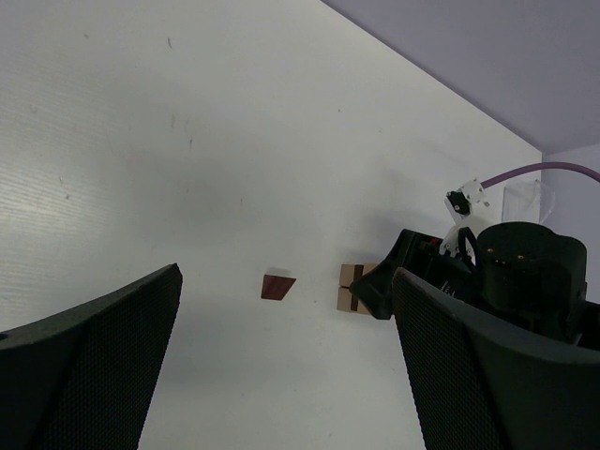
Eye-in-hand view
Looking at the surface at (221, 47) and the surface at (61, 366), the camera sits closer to the surface at (61, 366).
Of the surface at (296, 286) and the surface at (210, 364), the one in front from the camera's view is the surface at (210, 364).
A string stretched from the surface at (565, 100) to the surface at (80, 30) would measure 76.9 centimetres.
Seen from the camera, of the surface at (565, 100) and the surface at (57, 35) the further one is the surface at (565, 100).
